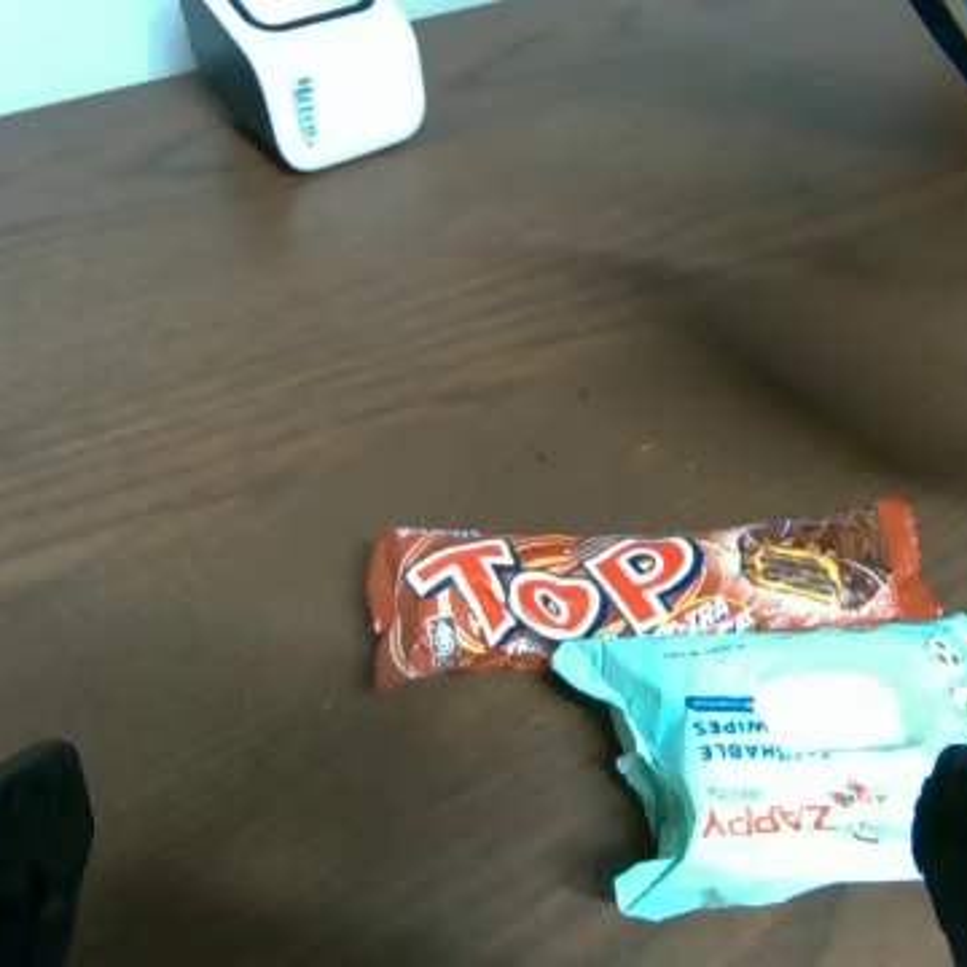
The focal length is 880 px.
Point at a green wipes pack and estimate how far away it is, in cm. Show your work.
Position in the image: (788, 729)
Opposite edges: (810, 633), (847, 880)
Size in the image = √((847 - 810)² + (880 - 633)²) = 250 px
Physical size ≈ 5.9 cm
Distance = focal length × physical size / size in the image = 880 × 5.9 / 250 = 20.8 cm
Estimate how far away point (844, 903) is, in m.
0.216
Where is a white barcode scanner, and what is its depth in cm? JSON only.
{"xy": [310, 63], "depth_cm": 41.2}
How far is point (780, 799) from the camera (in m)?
0.202
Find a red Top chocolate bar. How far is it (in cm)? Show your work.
Position in the image: (476, 594)
Opposite edges: (371, 610), (917, 541)
Size in the image = √((917 - 371)² + (610 - 541)²) = 550 px
Physical size ≈ 17.1 cm
Distance = focal length × physical size / size in the image = 880 × 17.1 / 550 = 27.4 cm
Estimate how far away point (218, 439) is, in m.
0.318
